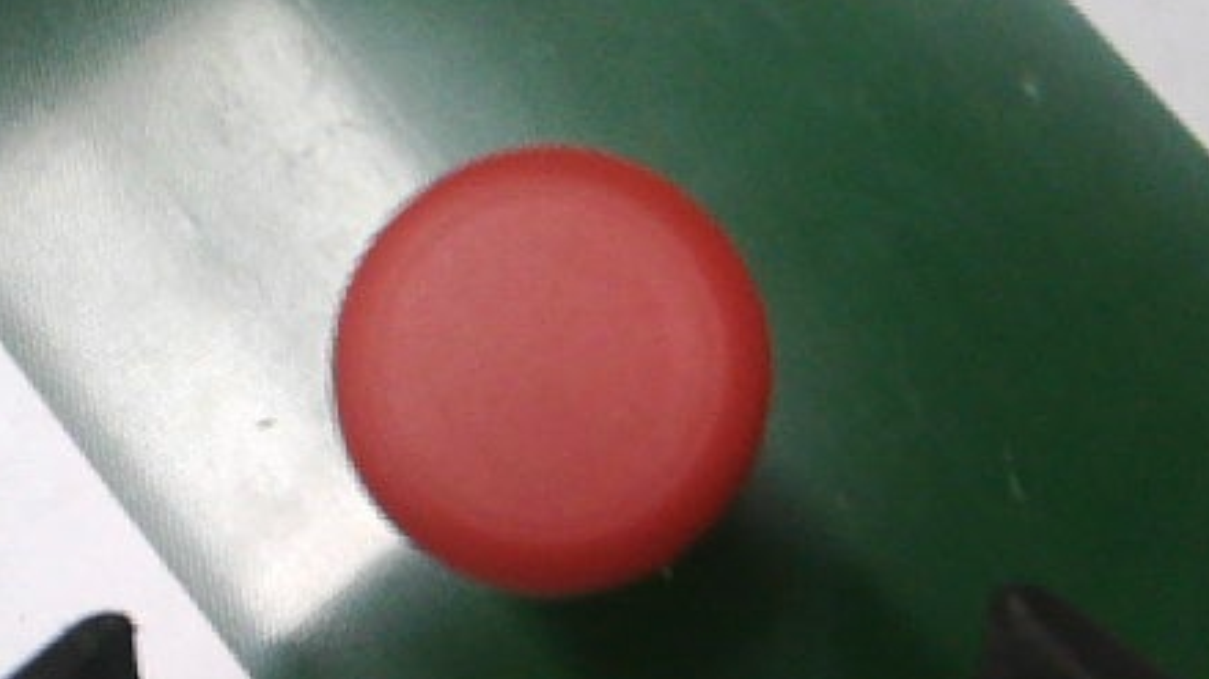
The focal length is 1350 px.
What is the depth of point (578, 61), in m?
0.197
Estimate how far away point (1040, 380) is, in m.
0.186
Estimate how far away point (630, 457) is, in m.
0.099
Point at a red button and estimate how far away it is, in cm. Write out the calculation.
Location: (553, 366)
Opposite edges: (399, 217), (708, 526)
Span in pixels = √((708 - 399)² + (526 - 217)²) = 437 px
Real span ≈ 3.3 cm
Depth = focal length × real span / span in pixels = 1350 × 3.3 / 437 = 10.2 cm
